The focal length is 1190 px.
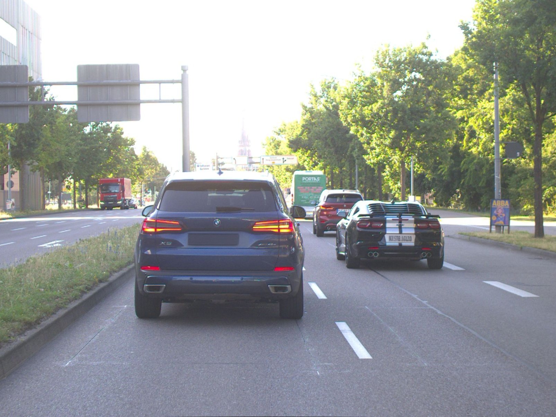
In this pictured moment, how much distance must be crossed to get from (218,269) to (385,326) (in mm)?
2247

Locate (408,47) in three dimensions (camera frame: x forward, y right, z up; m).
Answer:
(63.41, 6.95, 8.50)

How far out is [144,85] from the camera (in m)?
61.8

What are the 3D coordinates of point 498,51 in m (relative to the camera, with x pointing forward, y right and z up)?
(34.25, 6.31, 4.46)

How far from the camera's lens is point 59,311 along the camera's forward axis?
12.6m

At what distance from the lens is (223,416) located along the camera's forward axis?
27.0 ft

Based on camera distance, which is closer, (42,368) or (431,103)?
(42,368)

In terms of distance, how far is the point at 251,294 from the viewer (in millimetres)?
12615

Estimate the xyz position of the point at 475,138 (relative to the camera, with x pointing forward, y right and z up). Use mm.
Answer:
(77120, 12781, 4490)

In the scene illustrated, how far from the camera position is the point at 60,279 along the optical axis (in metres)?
16.6

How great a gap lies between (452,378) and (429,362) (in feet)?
3.56

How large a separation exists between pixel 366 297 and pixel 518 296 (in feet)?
7.56

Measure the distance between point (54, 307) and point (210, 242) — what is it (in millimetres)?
1846

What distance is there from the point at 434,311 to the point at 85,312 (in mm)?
4576

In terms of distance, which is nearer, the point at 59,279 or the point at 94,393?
the point at 94,393

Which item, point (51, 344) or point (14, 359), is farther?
point (51, 344)

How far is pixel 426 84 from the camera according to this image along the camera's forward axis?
208 feet

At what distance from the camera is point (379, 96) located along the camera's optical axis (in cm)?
6433

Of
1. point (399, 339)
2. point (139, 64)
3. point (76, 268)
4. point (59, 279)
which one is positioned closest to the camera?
point (399, 339)

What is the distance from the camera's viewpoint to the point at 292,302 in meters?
12.8

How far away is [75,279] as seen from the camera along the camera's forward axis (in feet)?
54.1

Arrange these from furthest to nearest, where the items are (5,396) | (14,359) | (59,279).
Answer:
(59,279) > (14,359) > (5,396)

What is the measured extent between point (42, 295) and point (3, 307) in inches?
52.7
